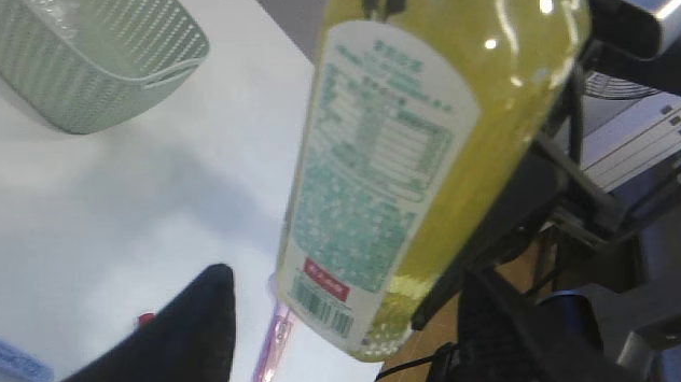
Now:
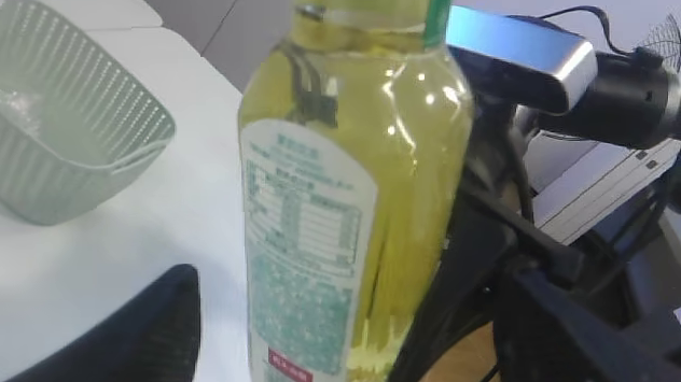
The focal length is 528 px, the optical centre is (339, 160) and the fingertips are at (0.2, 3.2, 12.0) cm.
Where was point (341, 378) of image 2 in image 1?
[379, 296]
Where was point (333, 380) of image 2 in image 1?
[370, 297]
